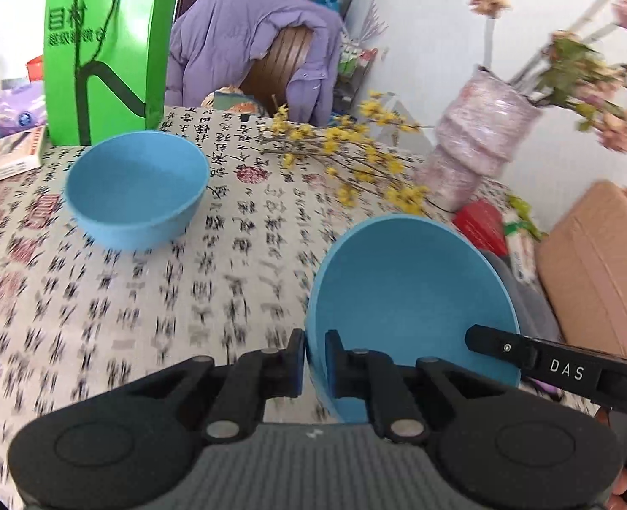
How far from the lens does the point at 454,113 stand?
0.405 metres

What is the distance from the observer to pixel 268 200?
1.247ft

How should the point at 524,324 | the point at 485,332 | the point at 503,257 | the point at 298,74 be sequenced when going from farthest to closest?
the point at 298,74 > the point at 503,257 > the point at 524,324 > the point at 485,332

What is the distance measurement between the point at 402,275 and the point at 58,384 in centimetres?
28.6

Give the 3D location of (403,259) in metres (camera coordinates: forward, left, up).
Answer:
(0.206, -0.060, -0.003)

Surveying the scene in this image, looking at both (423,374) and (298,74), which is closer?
(423,374)

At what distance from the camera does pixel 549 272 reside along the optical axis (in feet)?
1.427

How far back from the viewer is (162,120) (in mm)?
428

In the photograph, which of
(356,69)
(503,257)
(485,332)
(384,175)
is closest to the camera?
(485,332)

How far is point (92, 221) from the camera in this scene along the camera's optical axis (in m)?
0.203

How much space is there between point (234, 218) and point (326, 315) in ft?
0.661

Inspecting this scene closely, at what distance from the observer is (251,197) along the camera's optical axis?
37.4 centimetres

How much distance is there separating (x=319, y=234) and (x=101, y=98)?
34.0 cm

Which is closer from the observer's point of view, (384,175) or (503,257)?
(503,257)

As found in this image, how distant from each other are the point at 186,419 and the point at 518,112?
1.578ft

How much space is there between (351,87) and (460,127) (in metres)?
1.647

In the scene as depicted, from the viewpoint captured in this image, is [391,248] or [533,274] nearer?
[391,248]

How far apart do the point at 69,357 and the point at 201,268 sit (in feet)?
0.507

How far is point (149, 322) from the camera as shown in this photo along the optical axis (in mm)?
242

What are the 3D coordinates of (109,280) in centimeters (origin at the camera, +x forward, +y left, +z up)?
(25.1, 19.1, -2.3)

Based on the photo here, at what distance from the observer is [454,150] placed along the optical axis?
41.8cm

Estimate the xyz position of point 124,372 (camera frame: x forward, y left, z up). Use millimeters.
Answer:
(208, 152, -94)

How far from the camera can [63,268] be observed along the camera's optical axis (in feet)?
0.781
